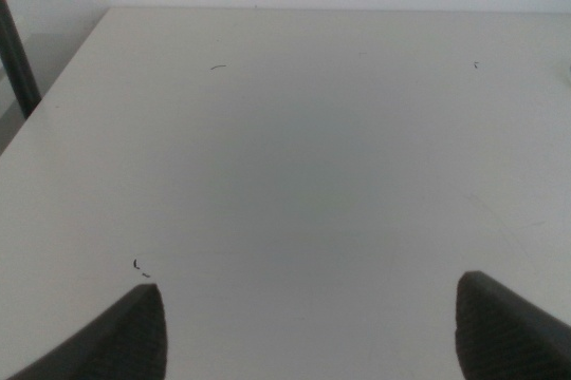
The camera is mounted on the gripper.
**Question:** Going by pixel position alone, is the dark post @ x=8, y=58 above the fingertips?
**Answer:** Yes.

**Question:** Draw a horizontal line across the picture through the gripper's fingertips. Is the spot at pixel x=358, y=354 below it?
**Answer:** Yes.

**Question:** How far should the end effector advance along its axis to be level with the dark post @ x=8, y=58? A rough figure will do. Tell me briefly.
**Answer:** Close to 293 mm.

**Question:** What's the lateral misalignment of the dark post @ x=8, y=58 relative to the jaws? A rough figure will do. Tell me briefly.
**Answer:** Roughly 231 mm to the left for the dark post @ x=8, y=58.

